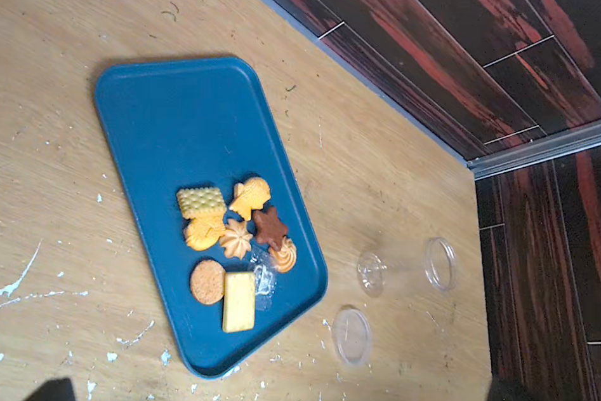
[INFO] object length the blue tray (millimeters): 313
